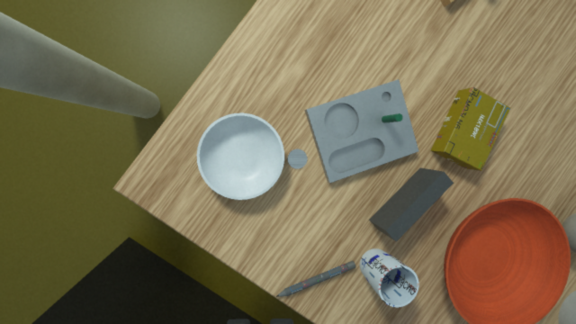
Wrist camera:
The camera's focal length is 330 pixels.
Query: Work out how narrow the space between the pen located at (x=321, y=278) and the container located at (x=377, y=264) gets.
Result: 0.7 cm
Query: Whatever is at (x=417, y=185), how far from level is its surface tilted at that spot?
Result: 90 deg
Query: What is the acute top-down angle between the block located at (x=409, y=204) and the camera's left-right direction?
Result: 44 deg
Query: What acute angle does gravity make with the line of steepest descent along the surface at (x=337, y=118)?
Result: 90 deg
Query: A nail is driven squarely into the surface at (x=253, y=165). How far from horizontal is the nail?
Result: 89 deg
